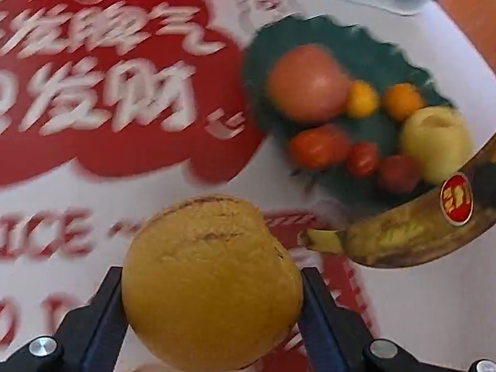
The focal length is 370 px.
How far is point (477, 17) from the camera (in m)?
1.462
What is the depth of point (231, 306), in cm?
8.6
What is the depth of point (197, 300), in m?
0.086
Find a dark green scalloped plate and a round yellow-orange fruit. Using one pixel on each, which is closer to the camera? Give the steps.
Dark green scalloped plate: at (369, 60), depth ≈ 36.6 cm
Round yellow-orange fruit: at (211, 289), depth ≈ 8.6 cm
Depths: 8.6 < 36.6
Closer: round yellow-orange fruit
